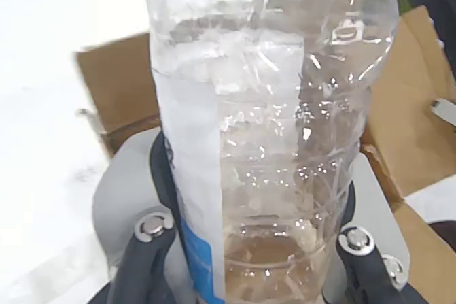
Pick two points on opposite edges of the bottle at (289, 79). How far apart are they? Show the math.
Physical span ≈ 5.5 cm
Opposite edges: (156, 90), (378, 72)
Span in pixels = √((378 - 156)² + (90 - 72)²) = 223 px
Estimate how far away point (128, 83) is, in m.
0.268
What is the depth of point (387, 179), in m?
0.435
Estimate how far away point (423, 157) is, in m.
0.438
